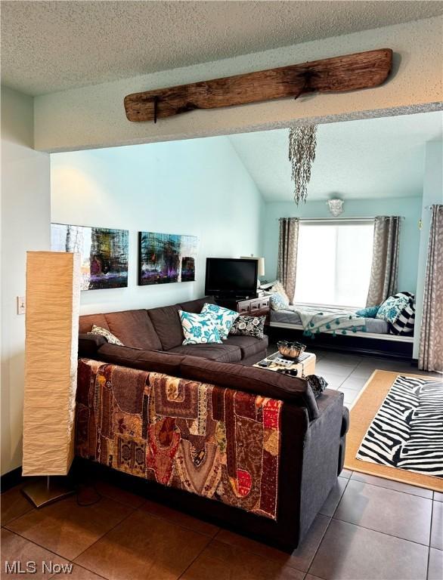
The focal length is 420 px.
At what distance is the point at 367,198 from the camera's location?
6.93 m

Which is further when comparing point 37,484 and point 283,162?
point 283,162

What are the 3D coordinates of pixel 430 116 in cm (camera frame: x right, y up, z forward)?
(242, 201, 493)

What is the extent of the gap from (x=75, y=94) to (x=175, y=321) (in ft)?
8.70

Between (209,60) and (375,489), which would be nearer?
(209,60)

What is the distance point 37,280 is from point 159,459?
3.92 feet

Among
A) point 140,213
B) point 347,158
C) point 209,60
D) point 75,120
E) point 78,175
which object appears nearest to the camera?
point 209,60

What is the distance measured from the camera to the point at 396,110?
5.59 ft

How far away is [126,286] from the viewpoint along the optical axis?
14.3 feet

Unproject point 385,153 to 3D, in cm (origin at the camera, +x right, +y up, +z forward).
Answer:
(223, 185, 577)

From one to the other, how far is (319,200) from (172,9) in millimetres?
6045

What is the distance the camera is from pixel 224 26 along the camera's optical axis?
1.70 meters

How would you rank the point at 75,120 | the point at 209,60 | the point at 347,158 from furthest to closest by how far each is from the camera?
the point at 347,158 → the point at 75,120 → the point at 209,60

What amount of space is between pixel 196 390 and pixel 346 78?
159cm

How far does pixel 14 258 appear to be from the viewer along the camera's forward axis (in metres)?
2.55

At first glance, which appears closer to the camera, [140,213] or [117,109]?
[117,109]

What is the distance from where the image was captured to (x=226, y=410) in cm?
213

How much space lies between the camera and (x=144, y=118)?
2.20m

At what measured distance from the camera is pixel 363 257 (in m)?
7.11

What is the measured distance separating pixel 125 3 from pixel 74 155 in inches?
87.4

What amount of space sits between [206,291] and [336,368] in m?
1.98

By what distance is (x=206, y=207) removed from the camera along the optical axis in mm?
5816

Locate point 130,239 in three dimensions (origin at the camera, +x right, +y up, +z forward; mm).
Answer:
(-938, 518, 4375)
